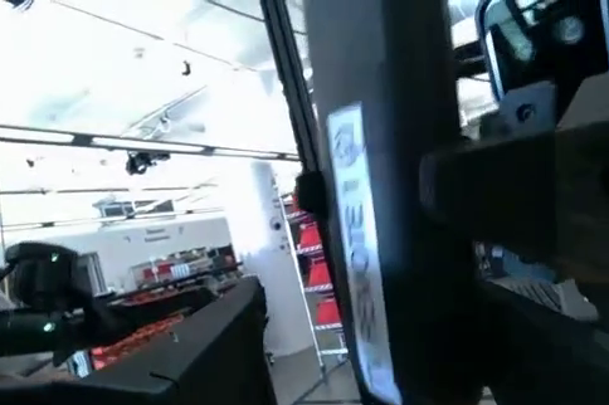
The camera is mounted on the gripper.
In the wrist-mounted camera's picture, how far above or below the tool's aim does the white label near (346, 127) appear?

Up by 0.043 metres

